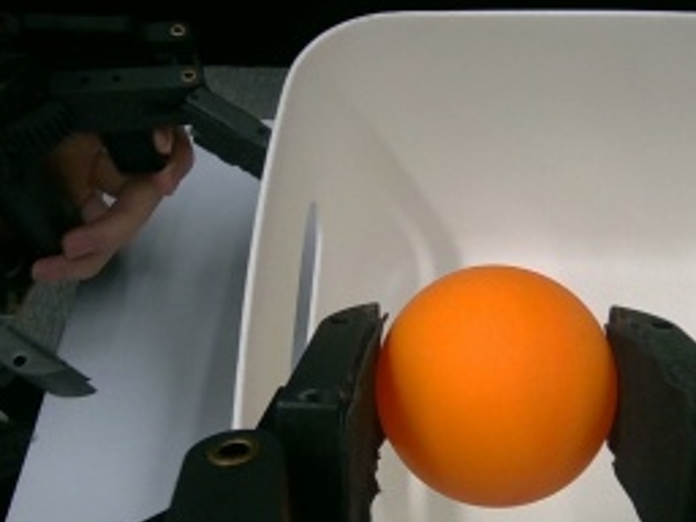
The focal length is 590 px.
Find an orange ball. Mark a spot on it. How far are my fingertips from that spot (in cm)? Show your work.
Where the fingertips would meet: pixel (480, 341), depth: about 11.2 cm
Orange ball: pixel (496, 362), depth: about 8.4 cm
Forward = object depth - fingertip depth = 8.4 - 11.2 = -2.8 cm
Right of the fingertips: about 0.0 cm
Down from the fingertips: about 0.1 cm
Distance = sqrt(forward^2 + right^2 + down^2) = sqrt((-2.8)^2 + 0.0^2 + 0.1^2) = 2.8 cm
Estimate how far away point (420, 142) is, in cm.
25.6
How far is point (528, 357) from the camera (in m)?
0.09
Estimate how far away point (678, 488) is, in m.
0.07
